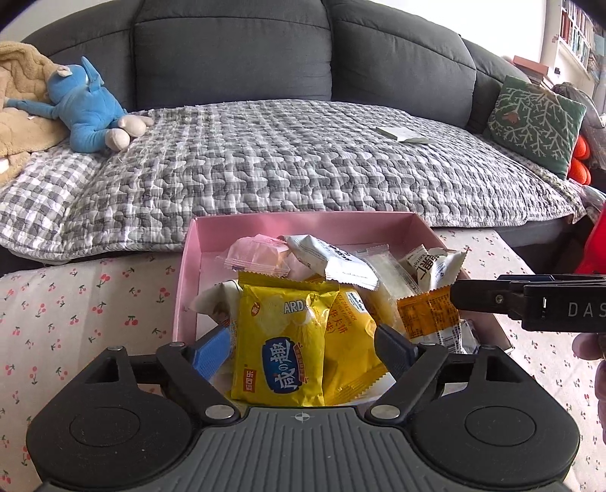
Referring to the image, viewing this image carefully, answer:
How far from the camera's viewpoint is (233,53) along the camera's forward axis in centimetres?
57.0

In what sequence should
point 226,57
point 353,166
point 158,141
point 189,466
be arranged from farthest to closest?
point 226,57 → point 158,141 → point 353,166 → point 189,466

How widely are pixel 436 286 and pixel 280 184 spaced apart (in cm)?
20.2

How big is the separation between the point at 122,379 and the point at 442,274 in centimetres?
24.5

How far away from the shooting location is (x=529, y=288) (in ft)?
0.315

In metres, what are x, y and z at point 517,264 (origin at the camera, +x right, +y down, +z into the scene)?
(0.330, 0.005, 0.345)

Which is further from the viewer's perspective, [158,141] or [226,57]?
[226,57]

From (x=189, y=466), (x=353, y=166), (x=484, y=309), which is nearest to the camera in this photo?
(x=189, y=466)

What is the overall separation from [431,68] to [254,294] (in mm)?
983

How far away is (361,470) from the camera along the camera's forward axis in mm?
43

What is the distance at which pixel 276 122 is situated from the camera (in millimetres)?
503

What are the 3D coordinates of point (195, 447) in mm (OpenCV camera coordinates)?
(-23, 39, 47)

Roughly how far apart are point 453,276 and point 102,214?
0.380 meters

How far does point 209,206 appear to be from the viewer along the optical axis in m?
0.296

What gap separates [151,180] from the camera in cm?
29.9

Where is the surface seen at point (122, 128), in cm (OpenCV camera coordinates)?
(-33.9, -24.9, 40.7)

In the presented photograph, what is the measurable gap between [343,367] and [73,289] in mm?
281

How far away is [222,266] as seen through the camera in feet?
0.913

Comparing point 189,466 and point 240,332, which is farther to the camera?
point 240,332

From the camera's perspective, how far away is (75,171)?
343mm

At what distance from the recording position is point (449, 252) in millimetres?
243

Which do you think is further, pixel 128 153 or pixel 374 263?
pixel 128 153

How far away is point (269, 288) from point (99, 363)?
11.5 centimetres
